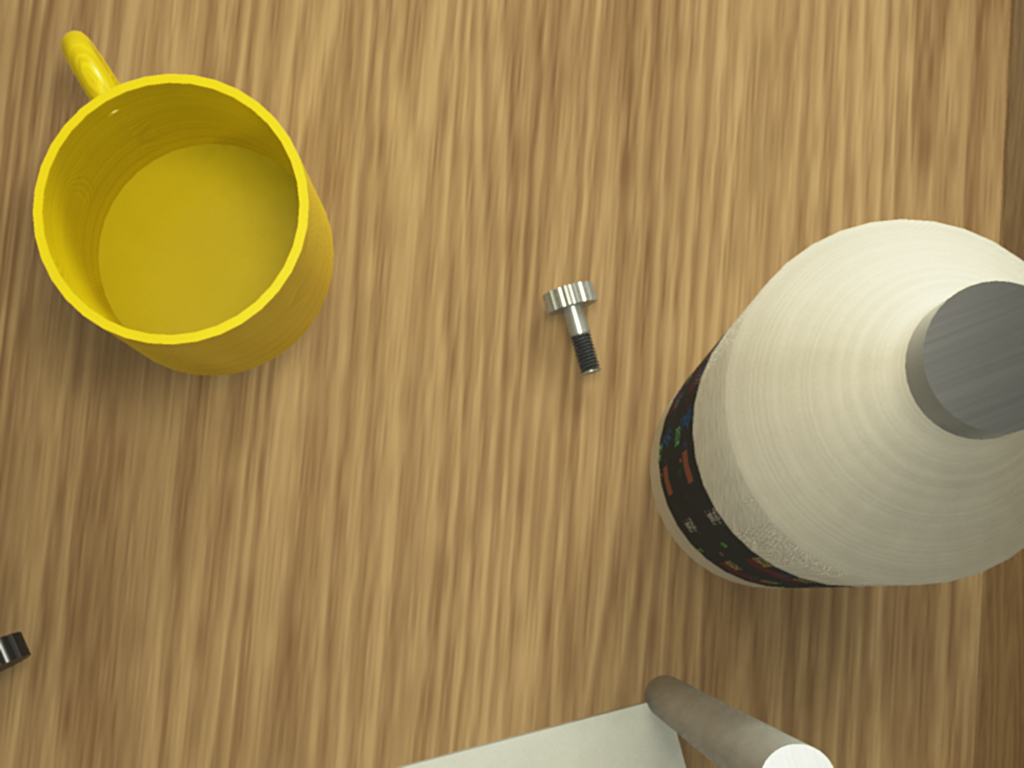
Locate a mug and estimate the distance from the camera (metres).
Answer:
(181,219), 0.662 metres

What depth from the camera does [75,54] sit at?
59.9 centimetres

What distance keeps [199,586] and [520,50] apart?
23.4cm

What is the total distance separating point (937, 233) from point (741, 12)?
0.910 ft

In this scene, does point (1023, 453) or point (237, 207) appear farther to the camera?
point (237, 207)

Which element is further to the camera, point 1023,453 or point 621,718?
point 621,718

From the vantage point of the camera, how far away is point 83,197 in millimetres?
627

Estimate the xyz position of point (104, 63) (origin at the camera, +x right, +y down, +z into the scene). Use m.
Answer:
(-0.146, -0.115, 0.637)

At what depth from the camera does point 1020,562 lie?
54.53 inches

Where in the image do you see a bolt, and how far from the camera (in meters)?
(576, 320), 0.648 meters

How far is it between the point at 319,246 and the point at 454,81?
9.8 centimetres

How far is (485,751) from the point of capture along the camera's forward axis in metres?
0.635

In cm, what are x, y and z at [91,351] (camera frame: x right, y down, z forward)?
(-15.6, -1.2, 66.0)

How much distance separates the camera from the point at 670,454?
570 mm

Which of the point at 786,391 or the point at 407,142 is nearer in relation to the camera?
the point at 786,391

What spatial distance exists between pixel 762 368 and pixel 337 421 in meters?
0.274

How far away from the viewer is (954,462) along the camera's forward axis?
0.375 m

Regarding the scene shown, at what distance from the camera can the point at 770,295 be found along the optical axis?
42.3 cm

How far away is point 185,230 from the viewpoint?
2.170 ft
